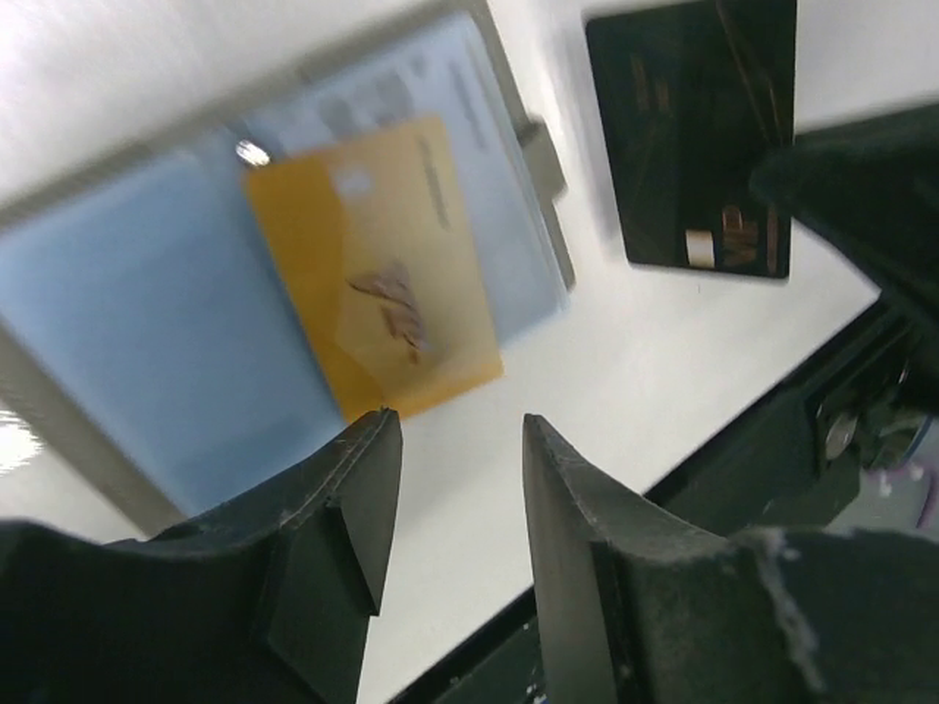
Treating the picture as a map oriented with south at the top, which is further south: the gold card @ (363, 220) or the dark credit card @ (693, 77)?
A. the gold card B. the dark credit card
B.
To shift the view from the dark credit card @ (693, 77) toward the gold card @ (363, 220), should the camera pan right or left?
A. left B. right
A.
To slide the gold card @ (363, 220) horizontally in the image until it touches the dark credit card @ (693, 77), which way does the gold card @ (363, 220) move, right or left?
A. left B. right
B.
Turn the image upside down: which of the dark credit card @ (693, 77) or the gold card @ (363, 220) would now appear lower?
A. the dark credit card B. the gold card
A.
